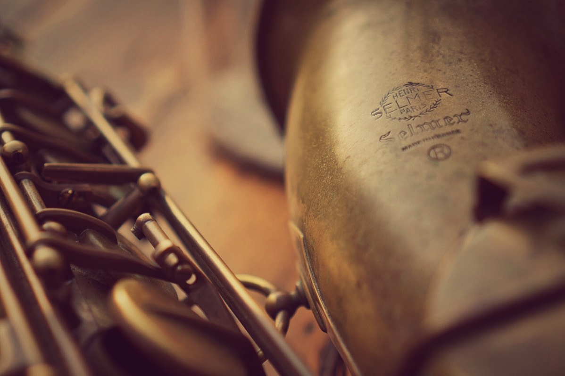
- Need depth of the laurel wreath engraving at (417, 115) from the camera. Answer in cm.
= 17
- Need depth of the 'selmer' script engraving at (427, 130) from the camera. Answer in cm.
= 16
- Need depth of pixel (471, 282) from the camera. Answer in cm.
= 13
